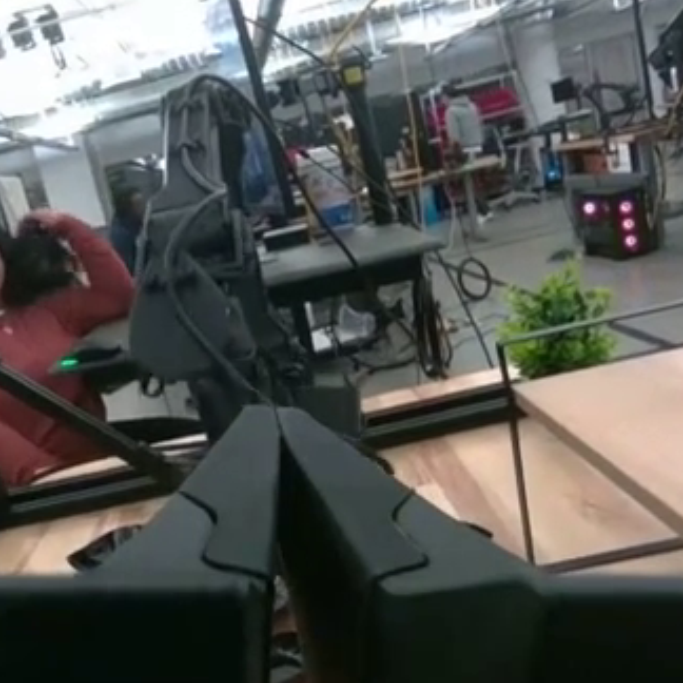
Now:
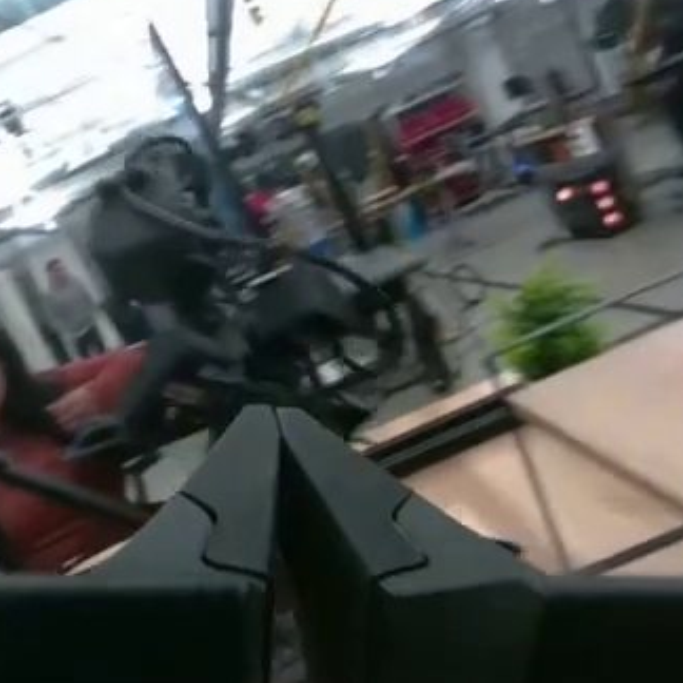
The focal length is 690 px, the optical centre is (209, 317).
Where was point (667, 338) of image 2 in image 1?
[679, 359]
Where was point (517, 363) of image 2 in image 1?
[521, 358]
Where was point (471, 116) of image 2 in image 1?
[512, 111]
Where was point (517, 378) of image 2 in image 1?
[518, 372]
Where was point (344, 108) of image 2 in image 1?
[389, 78]
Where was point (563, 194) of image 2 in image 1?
[589, 208]
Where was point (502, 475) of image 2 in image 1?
[488, 462]
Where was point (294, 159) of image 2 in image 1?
[331, 118]
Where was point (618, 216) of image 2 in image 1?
[637, 240]
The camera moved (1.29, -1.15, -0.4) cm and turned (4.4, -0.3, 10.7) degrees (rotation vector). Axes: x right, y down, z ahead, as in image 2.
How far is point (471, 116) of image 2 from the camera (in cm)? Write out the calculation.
Match in image 1: (512, 111)
Lens distortion: small
Without the rotation = (512, 111) rotated by (-4.4, 0.3, -10.7) degrees = (472, 115)
Parallax in x = 472 - 471 = 1 px, too small to triangulate
Depth by eye: about 441.6 cm
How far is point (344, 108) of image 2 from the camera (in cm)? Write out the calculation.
Match in image 1: (389, 78)
Lens distortion: small
Without the rotation = (389, 78) rotated by (-4.4, 0.3, -10.7) degrees = (347, 107)
Parallax in x = 347 - 344 = 3 px, too small to triangulate
Depth by eye: about 443.7 cm
